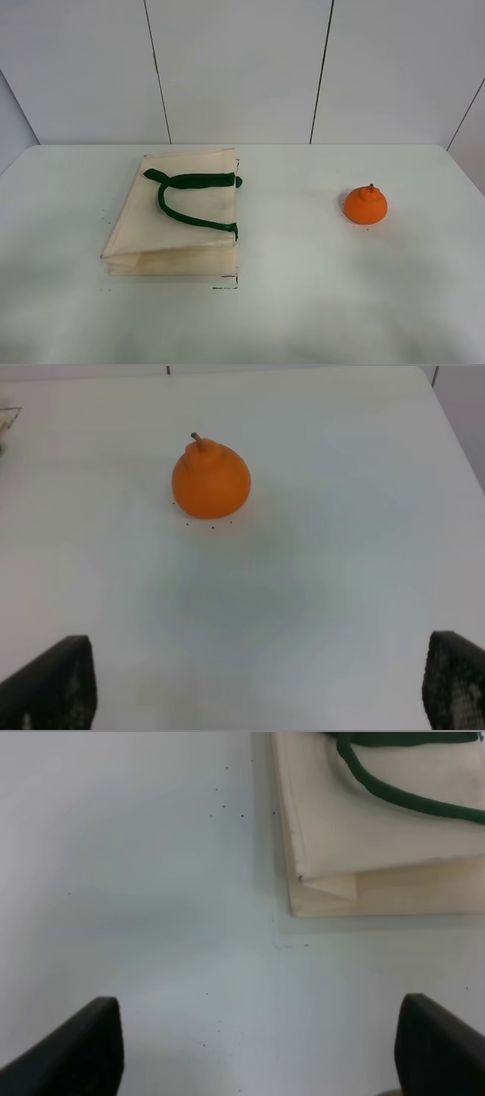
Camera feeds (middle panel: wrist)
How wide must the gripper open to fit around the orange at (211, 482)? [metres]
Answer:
Looks like 0.083 metres.
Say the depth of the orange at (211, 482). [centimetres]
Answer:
Estimated at 46.4 centimetres.
